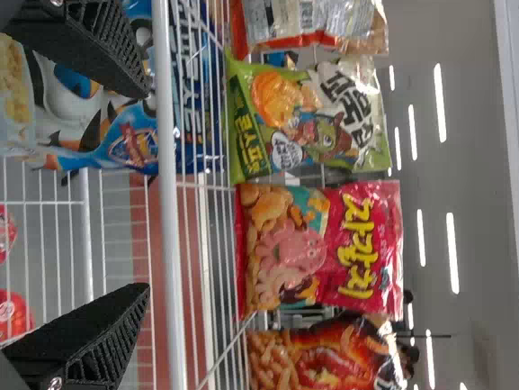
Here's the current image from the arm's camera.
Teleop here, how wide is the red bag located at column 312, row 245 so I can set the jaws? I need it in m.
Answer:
Approximately 0.133 m
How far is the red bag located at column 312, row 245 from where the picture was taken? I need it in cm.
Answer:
Approximately 40.8 cm
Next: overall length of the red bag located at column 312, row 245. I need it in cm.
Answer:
Approximately 20.7 cm
